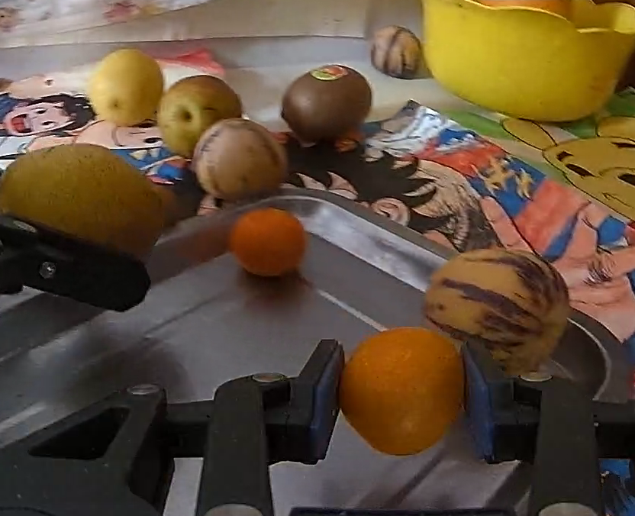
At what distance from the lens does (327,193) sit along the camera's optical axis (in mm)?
303

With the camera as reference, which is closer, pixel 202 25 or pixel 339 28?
pixel 202 25

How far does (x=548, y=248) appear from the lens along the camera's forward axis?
0.868 ft

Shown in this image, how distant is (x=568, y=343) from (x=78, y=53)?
44.5 centimetres

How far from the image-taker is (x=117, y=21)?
0.42m

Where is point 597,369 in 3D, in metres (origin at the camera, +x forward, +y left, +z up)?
(0.194, -0.104, -0.044)

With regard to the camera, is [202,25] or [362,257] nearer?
[362,257]

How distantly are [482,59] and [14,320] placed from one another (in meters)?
0.36

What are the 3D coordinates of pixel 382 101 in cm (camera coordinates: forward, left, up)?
(46.1, -5.3, 13.0)

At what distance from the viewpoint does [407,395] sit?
0.415 ft

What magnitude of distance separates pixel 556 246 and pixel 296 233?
0.13m

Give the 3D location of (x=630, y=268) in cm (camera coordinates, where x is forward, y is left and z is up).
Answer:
(23.4, -14.3, -0.7)

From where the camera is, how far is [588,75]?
382 millimetres

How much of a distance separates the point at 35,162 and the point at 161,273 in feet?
0.29

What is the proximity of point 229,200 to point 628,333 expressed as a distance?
20.9cm

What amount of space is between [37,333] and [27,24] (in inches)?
11.56

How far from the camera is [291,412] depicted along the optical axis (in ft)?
0.34

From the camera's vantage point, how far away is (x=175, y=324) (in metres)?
0.23

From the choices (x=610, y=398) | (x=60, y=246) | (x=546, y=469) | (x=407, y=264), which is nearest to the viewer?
(x=546, y=469)

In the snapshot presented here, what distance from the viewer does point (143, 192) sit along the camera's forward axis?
189mm

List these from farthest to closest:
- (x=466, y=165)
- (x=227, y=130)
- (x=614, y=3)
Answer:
(x=614, y=3) → (x=466, y=165) → (x=227, y=130)

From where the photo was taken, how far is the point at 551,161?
37.4 centimetres

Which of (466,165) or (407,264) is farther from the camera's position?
(466,165)
